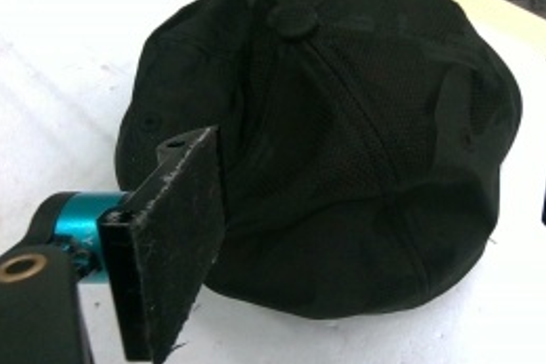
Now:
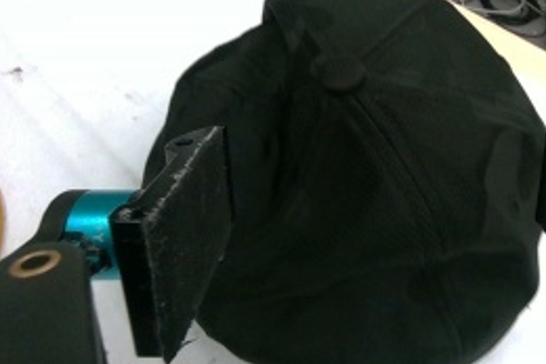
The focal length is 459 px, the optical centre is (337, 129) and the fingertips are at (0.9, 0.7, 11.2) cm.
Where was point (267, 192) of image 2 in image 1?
[234, 140]
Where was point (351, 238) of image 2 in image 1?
[310, 173]
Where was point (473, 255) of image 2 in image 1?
[429, 187]
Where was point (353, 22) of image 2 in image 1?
out of view
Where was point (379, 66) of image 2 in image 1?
[331, 13]
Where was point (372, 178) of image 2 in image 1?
[327, 116]
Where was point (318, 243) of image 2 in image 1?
[280, 180]
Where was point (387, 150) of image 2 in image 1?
[340, 89]
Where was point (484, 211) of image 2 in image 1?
[434, 143]
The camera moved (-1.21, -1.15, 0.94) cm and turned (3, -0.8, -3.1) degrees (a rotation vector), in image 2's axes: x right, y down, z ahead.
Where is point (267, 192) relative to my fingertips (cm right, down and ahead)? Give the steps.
Same point in image 1: (234, 140)
Lens distortion: small
Corrected for the turn = (234, 140) rotated by (-3, 0.8, 3.1) degrees = (239, 159)
Parallax in y = 159 - 192 = -33 px
Pixels from centre = 159 - 129 = 30 px
Depth = (focal length * move down - pixels from centre * move ahead) / parallax = (459 * (-1.15) - 30 * 0.94) / (-33) = (-527.85 - 28.2) / (-33) = -556.05 / (-33) = 16.8 cm
Right of the camera = (x - centre x) * depth / focal length = (267 - 337) * 16.8 / 459 = -2.6 cm
Down from the camera = (y - centre y) * depth / focal length = (192 - 129) * 16.8 / 459 = 2.3 cm
From the fingertips = (right, down, depth) - fingertips = (-2.6, 2.3, 16.8) - (0.9, 0.7, 11.2) = (-3.5, 1.6, 5.6) cm
Is that point where the fingertips would close? no
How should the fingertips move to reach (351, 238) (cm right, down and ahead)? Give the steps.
Same point in image 1: (310, 173)
Lens distortion: small
Corrected for the turn = (310, 173) rotated by (-3, 0.8, 3.1) degrees = (313, 196)
Parallax in y = 196 - 238 = -42 px
Pixels from centre = 196 - 129 = 67 px
Depth = (focal length * move down - pixels from centre * move ahead) / parallax = (459 * (-1.15) - 67 * 0.94) / (-42) = (-527.85 - 62.98) / (-42) = -590.83 / (-42) = 14.1 cm
Right of the camera = (x - centre x) * depth / focal length = (351 - 337) * 14.1 / 459 = 0.4 cm
Down from the camera = (y - centre y) * depth / focal length = (238 - 129) * 14.1 / 459 = 3.3 cm
From the fingertips = (right, down, depth) - fingertips = (0.4, 3.3, 14.1) - (0.9, 0.7, 11.2) = (-0.5, 2.6, 2.9) cm
Is that point where the fingertips would close? no
